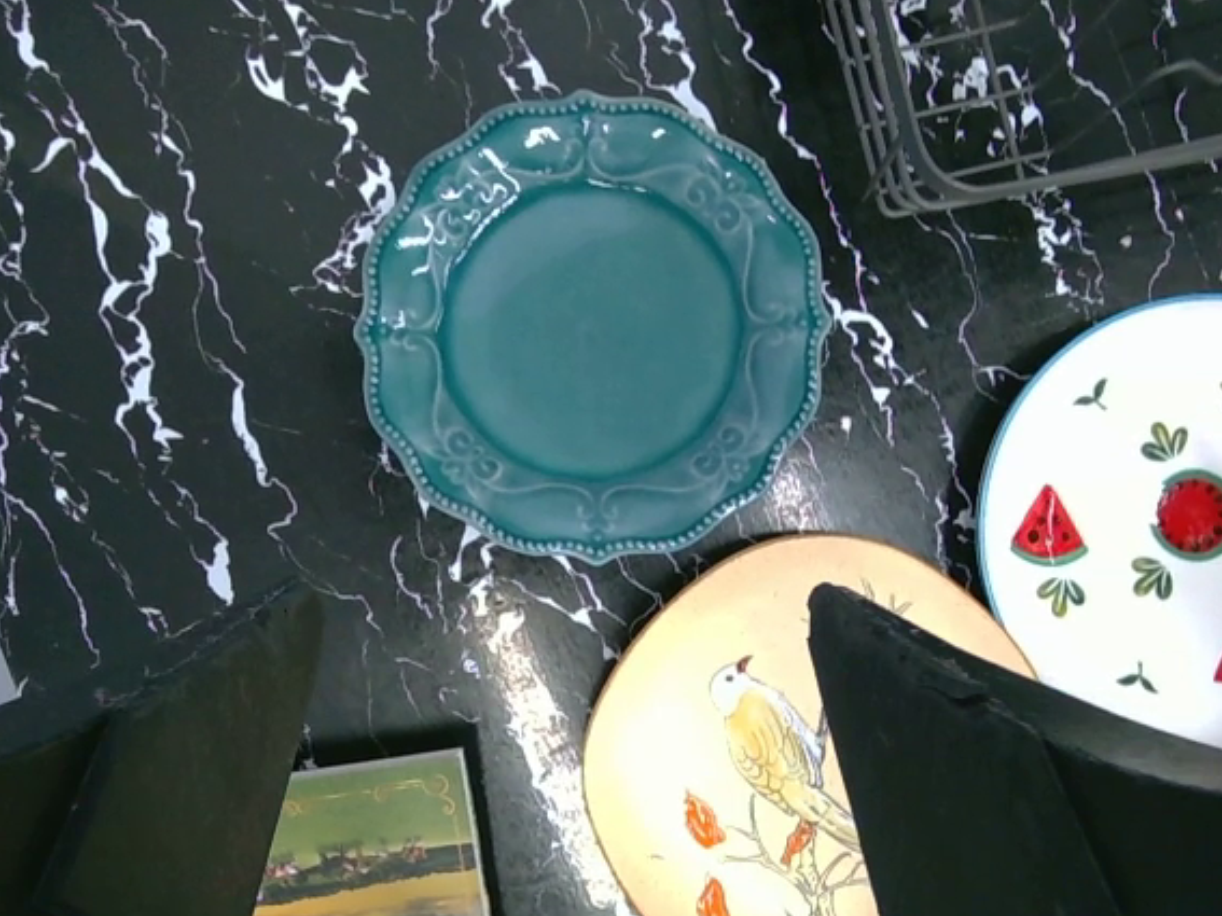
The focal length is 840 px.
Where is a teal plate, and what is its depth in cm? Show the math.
Position in the image: (591, 326)
Edges: (367, 294), (819, 359)
Size in the image = sqrt((819 - 367)**2 + (359 - 294)**2) = 457 px
True size ~ 19.9 cm
Depth = focal length * true size / size in the image = 840 * 19.9 / 457 = 36.6 cm
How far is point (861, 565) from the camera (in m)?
0.366
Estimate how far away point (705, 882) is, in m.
0.374
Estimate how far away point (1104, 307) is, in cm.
38.6
